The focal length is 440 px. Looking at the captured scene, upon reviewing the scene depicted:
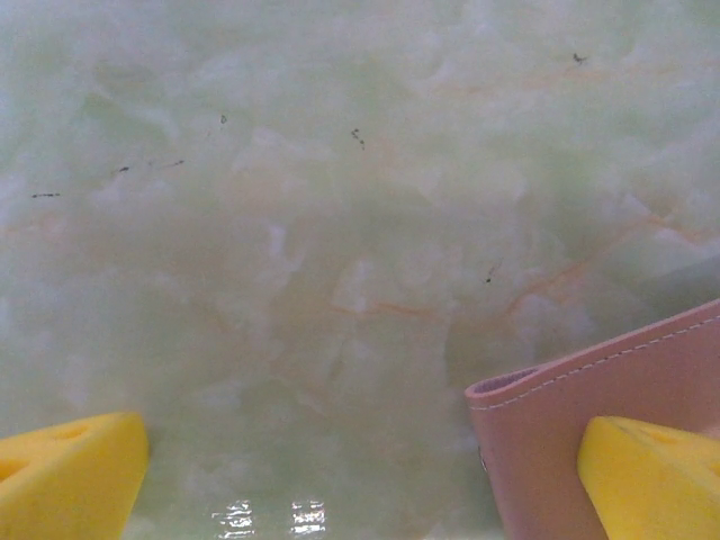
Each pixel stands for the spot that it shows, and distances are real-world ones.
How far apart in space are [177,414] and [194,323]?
20mm

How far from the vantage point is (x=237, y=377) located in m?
0.097

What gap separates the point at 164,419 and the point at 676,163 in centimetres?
12.9

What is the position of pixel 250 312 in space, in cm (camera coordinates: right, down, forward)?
(-2.4, 0.9, 9.6)

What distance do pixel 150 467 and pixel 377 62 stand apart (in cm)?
10.2

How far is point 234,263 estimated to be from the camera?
0.315ft

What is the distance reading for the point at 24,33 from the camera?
92 millimetres

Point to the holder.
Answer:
(563, 428)

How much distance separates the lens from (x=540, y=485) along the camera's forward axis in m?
0.093

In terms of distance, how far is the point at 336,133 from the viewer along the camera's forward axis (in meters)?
0.097

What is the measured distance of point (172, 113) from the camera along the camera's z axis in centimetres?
9.4

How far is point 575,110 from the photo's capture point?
0.100 m

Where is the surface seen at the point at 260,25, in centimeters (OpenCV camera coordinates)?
(-2.2, -5.3, 9.5)

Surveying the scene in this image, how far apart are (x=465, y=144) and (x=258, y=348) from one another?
0.211 ft

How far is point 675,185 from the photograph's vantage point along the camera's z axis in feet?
0.333
